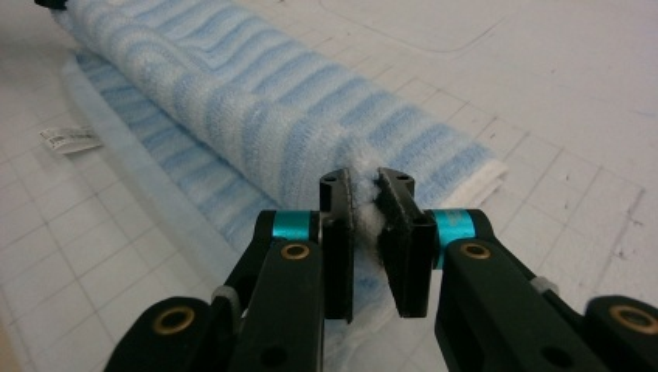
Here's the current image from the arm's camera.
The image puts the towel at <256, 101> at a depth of 151 mm.
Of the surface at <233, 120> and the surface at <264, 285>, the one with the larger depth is the surface at <233, 120>.
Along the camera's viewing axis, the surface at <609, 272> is 137 mm out.
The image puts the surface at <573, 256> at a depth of 142 mm.
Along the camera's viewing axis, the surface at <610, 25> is 265 mm out.
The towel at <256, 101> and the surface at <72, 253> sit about 105 mm from each other.
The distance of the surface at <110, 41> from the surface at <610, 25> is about 357 mm.
